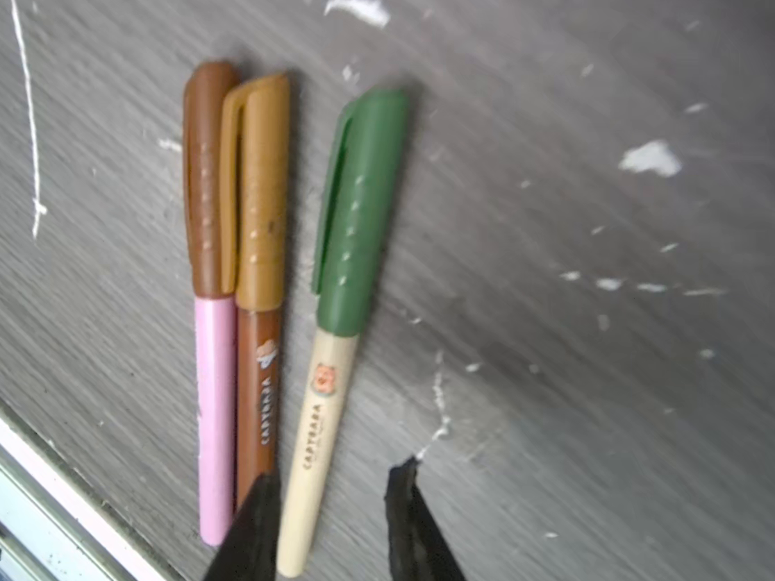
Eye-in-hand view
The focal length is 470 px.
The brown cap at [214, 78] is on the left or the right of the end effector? left
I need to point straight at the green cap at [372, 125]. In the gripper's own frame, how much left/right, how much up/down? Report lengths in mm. 9 mm to the right / 59 mm up
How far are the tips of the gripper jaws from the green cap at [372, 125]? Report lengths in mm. about 75 mm
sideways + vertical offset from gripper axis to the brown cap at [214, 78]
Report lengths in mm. 29 mm to the left / 66 mm up
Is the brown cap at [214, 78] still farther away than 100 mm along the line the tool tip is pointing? no
